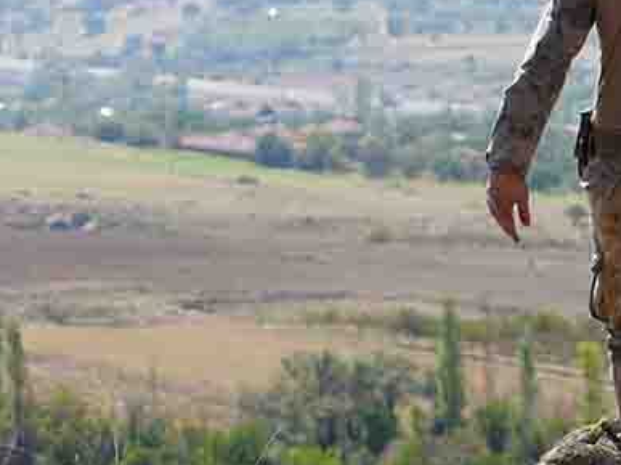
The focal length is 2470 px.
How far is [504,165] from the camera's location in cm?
854

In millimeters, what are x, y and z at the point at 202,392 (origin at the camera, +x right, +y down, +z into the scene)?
(-3386, 5032, 78034)

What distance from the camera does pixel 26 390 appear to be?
73147mm

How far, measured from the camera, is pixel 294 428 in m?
76.8

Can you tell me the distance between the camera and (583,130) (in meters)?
8.72

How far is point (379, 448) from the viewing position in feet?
259

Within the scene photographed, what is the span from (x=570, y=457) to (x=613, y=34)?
2.65m

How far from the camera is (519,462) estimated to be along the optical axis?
71.4 metres

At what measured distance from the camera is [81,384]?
75.8 meters

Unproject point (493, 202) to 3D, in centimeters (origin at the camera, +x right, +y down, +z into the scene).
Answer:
(63, -10, 870)

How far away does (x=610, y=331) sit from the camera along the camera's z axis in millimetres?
8902

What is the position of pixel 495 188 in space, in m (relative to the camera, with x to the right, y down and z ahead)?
(0.63, -0.15, 8.54)

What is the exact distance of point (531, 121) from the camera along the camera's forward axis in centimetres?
853
